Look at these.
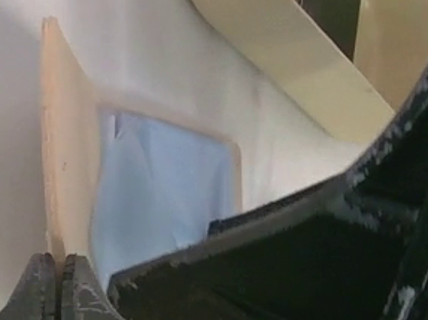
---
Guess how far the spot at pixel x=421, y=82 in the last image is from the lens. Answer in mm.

136mm.

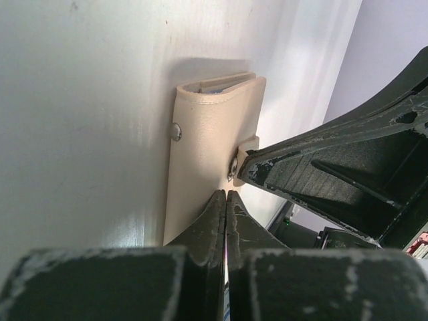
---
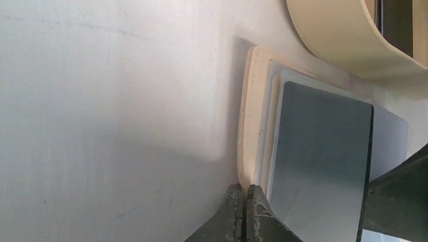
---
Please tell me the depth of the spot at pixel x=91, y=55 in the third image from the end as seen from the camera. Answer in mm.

226mm.

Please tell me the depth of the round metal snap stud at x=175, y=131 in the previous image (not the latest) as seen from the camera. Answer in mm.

113mm.

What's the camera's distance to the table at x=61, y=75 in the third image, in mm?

114mm.

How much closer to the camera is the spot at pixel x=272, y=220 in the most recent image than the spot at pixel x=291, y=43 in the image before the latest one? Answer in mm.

123mm.

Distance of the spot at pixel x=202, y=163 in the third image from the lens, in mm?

144mm.

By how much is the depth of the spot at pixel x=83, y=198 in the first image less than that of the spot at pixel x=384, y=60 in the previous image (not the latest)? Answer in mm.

386mm.

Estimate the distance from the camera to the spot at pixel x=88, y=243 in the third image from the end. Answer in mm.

196mm.

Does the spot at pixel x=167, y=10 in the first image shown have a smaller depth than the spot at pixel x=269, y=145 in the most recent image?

No.

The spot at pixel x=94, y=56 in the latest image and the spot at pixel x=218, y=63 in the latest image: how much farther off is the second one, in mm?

33mm.

